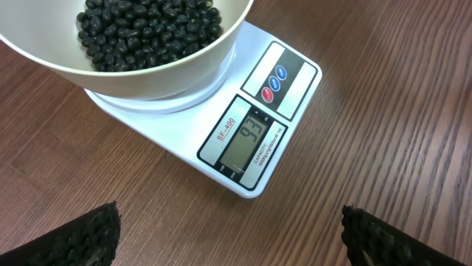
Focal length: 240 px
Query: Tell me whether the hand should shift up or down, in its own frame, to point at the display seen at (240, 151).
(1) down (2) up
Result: (1)
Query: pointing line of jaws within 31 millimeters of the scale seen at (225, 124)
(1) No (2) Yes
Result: (2)
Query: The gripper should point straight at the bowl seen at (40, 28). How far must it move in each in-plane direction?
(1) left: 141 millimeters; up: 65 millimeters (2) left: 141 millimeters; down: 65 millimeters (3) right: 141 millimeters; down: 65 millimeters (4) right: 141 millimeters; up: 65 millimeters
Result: (1)
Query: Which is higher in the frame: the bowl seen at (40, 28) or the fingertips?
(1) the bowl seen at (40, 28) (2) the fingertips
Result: (1)
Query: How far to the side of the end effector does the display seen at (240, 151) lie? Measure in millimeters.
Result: Right: 3 millimeters.
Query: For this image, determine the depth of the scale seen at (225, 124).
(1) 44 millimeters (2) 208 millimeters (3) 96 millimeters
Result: (2)
